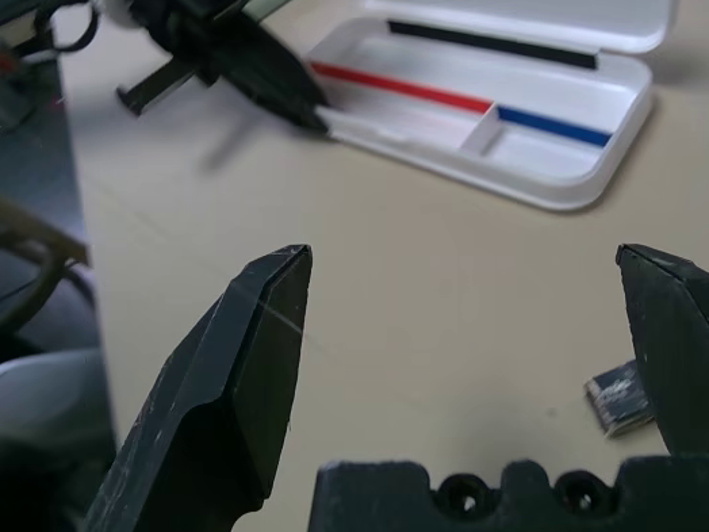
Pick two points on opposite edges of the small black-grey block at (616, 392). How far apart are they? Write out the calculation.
True size ≈ 1.9 cm
Edges: (608, 371), (632, 428)
Size in the image = sqrt((632 - 608)^2 + (428 - 371)^2) = 62 px
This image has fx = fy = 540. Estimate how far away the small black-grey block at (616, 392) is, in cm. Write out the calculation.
Distance from the camera = focal length * true size / size in the image = 540 * 1.9 / 62 = 16.5 cm
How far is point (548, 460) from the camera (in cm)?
17.0
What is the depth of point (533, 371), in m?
0.190
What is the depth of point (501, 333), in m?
0.202
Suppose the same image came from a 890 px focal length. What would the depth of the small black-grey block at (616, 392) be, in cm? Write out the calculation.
Distance from the camera = focal length * true size / size in the image = 890 * 1.9 / 62 = 27.3 cm
